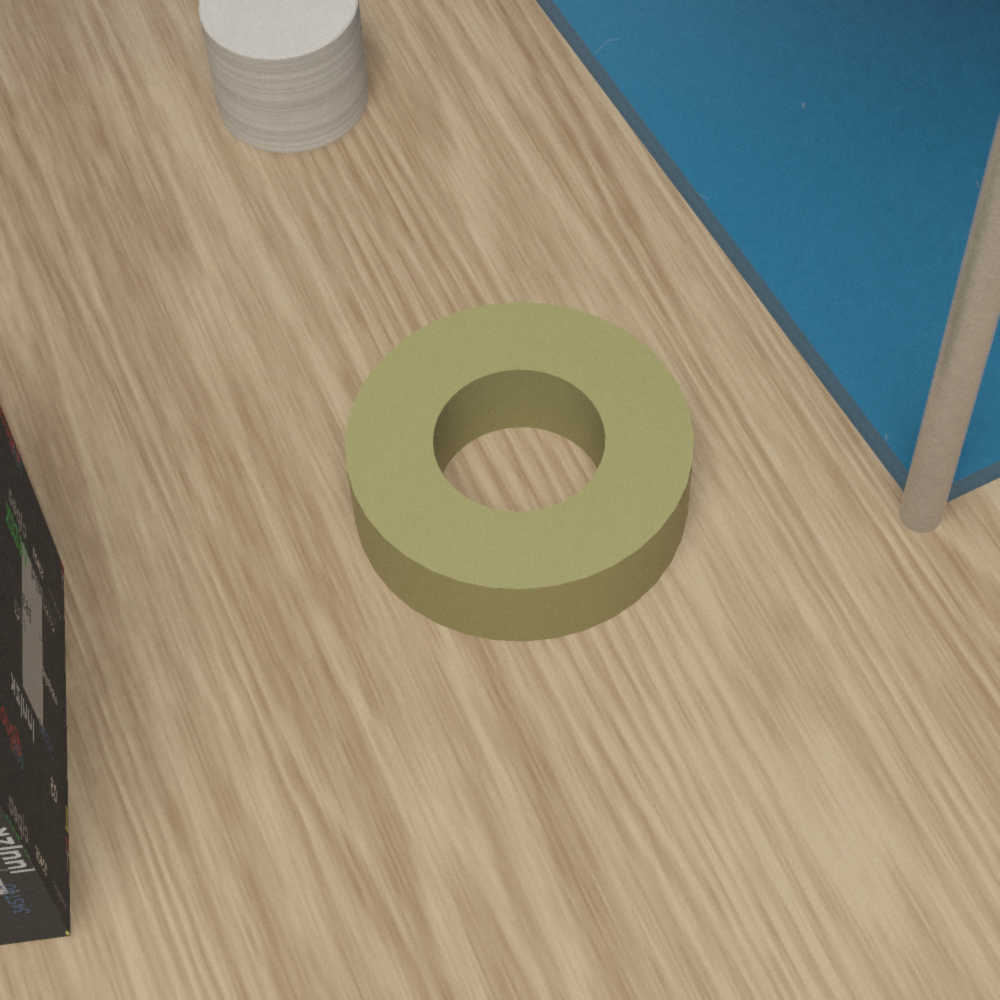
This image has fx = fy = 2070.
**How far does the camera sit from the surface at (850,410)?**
Approx. 405 mm.

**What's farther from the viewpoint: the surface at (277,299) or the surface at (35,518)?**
The surface at (277,299).

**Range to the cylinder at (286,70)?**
Approx. 428 mm.

